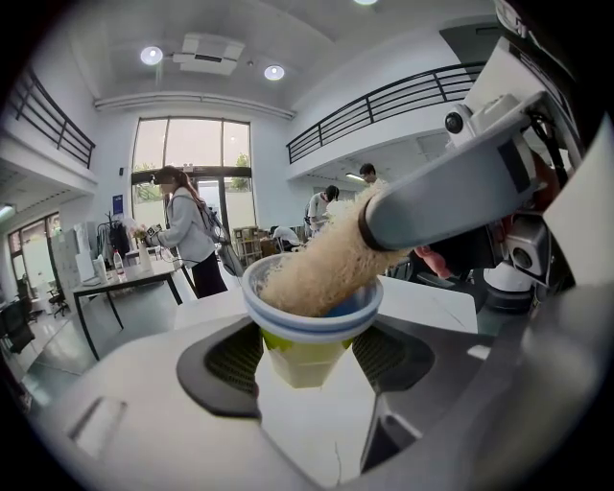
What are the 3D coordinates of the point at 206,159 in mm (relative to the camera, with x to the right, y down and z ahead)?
(-2892, -2440, 3394)

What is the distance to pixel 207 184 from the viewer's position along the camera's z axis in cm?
358.6

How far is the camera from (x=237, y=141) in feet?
12.741

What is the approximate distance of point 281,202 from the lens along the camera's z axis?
15.774 ft

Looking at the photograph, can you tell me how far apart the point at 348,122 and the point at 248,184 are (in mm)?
3431

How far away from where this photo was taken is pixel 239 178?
414.5 cm

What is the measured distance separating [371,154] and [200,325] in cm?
448.8

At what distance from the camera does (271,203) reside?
4.587 metres

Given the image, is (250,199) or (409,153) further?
(250,199)

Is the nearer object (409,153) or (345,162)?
(409,153)

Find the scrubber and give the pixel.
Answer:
[321, 269]

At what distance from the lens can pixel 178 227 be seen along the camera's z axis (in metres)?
0.883

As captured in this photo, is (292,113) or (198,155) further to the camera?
(292,113)

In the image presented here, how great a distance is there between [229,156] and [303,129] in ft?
8.271

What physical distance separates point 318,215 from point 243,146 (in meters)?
3.964

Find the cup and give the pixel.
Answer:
(310, 321)

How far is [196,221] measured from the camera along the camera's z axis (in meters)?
0.984

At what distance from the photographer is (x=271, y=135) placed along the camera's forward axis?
4319mm

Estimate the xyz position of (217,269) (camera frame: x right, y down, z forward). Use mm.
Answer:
(-785, 240, 1157)
